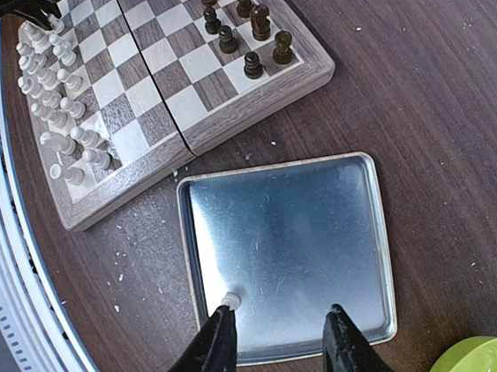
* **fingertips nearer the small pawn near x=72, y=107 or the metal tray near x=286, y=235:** metal tray
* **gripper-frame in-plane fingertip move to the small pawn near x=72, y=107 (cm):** 18.5 to the left, 3.8 up
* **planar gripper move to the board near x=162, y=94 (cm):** 9.9 to the left, 4.0 up
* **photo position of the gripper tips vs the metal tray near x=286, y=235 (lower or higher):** lower
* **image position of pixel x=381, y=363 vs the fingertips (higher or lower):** lower
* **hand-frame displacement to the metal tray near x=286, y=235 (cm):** 0.8 to the right, 7.1 down, 13.6 forward
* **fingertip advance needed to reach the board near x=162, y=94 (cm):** 18.2
